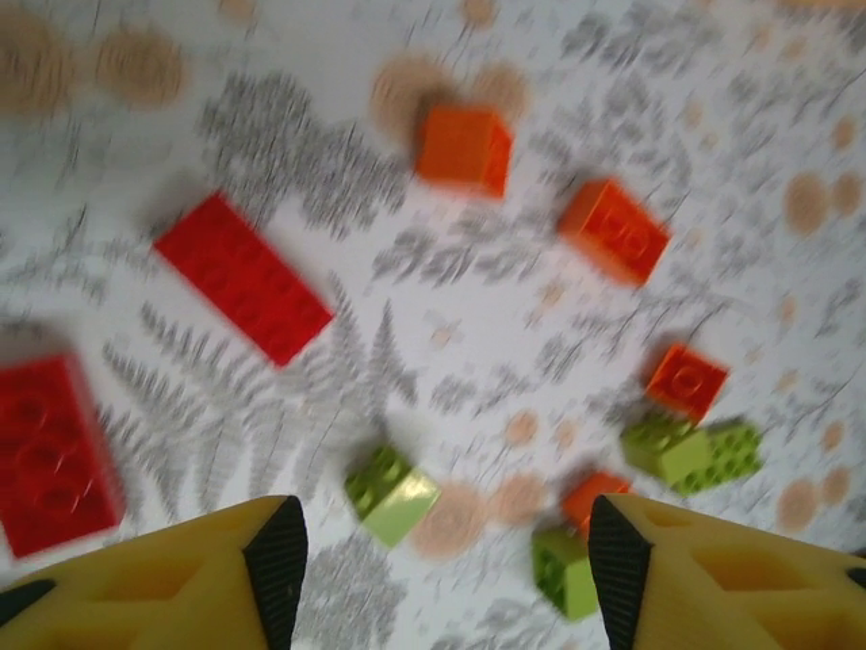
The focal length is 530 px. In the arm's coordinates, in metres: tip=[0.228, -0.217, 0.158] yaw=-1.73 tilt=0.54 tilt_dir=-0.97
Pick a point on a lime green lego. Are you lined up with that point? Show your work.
Lime green lego: pixel (389, 493)
Going straight down, the gripper lands at: (311, 381)
Error right in the picture ≈ 0.024 m
Error up in the picture ≈ -0.042 m
Picture right, in the arm's axes = (cos(yaw), sin(yaw)) = (cos(-1.73), sin(-1.73)) = (-0.159, -0.987)
Picture up, in the arm's axes = (-sin(yaw), cos(yaw)) = (0.987, -0.159)
Move = error right * picture right + error up * picture up = 0.024 * (-0.159, -0.987) + (-0.042) * (0.987, -0.159) = (-0.045, -0.017) m
New position = tip + move = (0.228, -0.217) + (-0.045, -0.017) = (0.183, -0.234) m
Length of the move = sqrt((-0.045)^2 + (-0.017)^2) = 0.048 m
Lined up (within 0.02 m)? 0.048 >= 0.02, so no
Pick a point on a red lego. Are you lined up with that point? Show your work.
Red lego: pixel (211, 247)
Going straight down, the gripper lands at: (311, 381)
Error right in the picture ≈ -0.036 m
Error up in the picture ≈ 0.056 m
Picture right, in the arm's axes = (cos(yaw), sin(yaw)) = (cos(-1.73), sin(-1.73)) = (-0.159, -0.987)
Picture up, in the arm's axes = (-sin(yaw), cos(yaw)) = (0.987, -0.159)
Move = error right * picture right + error up * picture up = -0.036 * (-0.159, -0.987) + 0.056 * (0.987, -0.159) = (0.061, 0.027) m
New position = tip + move = (0.228, -0.217) + (0.061, 0.027) = (0.289, -0.190) m
Length of the move = sqrt(0.061^2 + 0.027^2) = 0.067 m
Lined up (within 0.02 m)? 0.067 >= 0.02, so no
